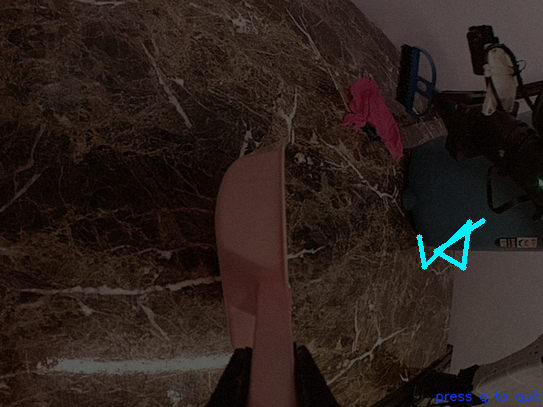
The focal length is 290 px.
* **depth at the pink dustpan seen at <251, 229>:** 4.9 in
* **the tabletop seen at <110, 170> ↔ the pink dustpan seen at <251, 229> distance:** 4.8 in
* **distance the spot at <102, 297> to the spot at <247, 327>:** 4.1 in
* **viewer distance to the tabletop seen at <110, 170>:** 7.1 in
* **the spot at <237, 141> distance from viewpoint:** 9.9 in
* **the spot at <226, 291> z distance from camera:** 5.3 in
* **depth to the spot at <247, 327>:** 5.4 in
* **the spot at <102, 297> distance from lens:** 6.6 in
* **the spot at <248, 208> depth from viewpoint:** 4.9 in
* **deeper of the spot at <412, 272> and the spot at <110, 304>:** The spot at <412, 272>
